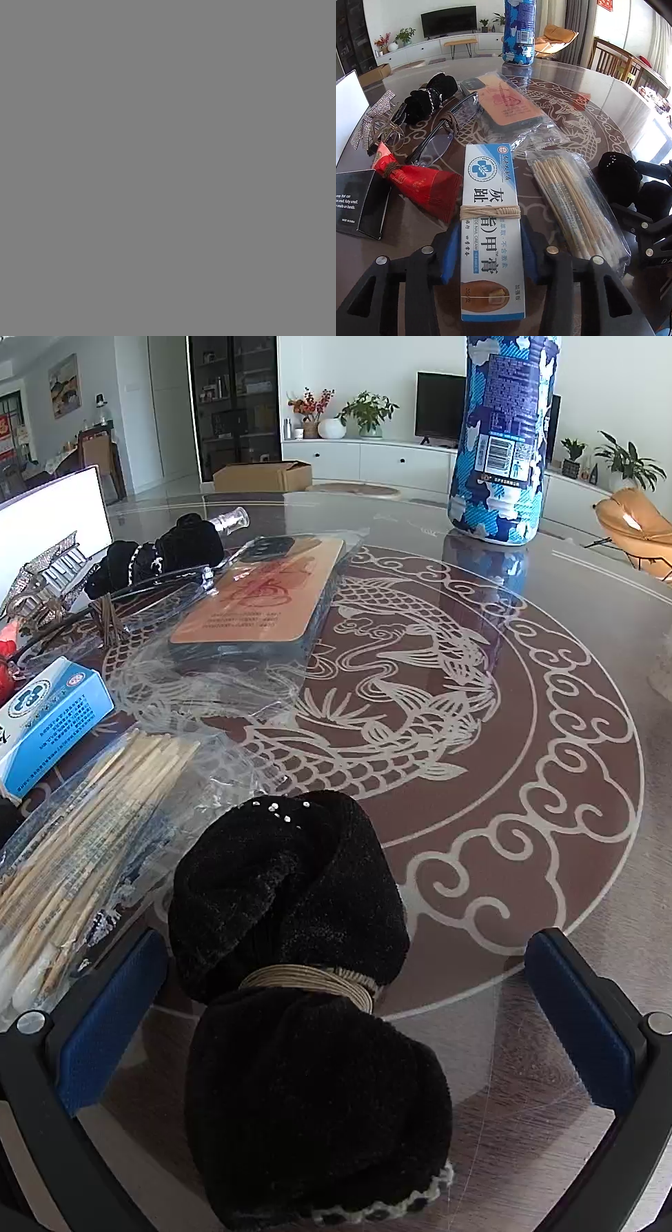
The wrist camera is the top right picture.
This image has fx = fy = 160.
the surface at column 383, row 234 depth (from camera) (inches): 4.1
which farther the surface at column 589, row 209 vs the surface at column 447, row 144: surface at column 447, row 144
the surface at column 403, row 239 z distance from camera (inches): 4.1
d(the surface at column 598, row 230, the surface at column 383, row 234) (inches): 7.2
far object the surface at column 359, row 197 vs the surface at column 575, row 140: surface at column 575, row 140
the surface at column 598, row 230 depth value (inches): 4.0
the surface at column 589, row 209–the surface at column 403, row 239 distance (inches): 6.2
